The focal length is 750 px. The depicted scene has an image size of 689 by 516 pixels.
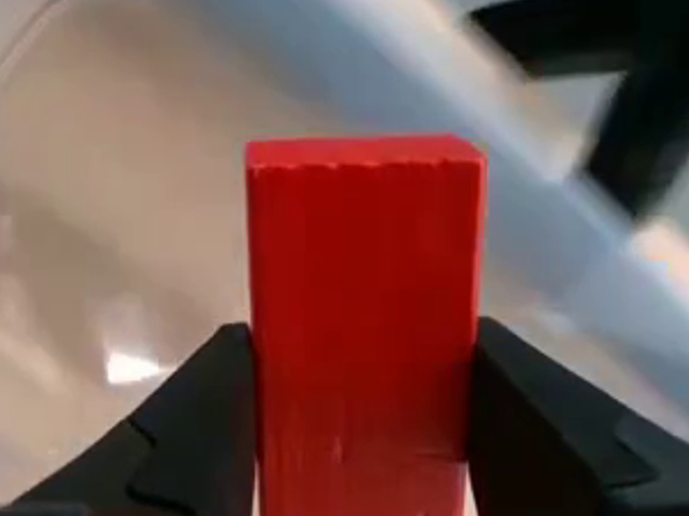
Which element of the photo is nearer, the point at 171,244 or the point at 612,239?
the point at 171,244

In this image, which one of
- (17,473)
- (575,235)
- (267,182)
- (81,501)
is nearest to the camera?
(81,501)

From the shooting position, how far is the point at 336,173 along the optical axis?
0.085 meters

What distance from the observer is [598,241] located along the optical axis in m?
0.242

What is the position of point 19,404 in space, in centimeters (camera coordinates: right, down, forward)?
(-8.4, 3.8, 18.8)

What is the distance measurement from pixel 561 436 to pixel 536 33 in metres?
0.184

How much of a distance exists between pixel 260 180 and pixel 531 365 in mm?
38

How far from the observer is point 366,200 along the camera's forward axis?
0.281ft

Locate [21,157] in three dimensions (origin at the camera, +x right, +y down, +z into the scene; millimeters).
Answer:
(-80, -25, 178)

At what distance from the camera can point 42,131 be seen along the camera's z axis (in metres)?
0.179

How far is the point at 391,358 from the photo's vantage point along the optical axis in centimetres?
9.1

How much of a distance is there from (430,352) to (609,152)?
0.138 meters

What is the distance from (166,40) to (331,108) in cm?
4.8

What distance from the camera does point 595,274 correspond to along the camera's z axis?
245 mm

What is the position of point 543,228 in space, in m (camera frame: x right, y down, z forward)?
(0.060, -0.009, 0.234)

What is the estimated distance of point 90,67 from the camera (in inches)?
7.11

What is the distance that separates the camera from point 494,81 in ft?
0.732

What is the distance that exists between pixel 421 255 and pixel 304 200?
0.050 ft

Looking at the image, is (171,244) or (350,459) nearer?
(350,459)

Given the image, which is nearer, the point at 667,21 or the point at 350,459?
the point at 350,459

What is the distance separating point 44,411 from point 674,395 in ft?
0.667

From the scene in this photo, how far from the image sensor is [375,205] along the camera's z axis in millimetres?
86

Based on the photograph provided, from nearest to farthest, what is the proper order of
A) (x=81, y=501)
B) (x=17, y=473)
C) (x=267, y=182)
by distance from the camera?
(x=81, y=501)
(x=267, y=182)
(x=17, y=473)
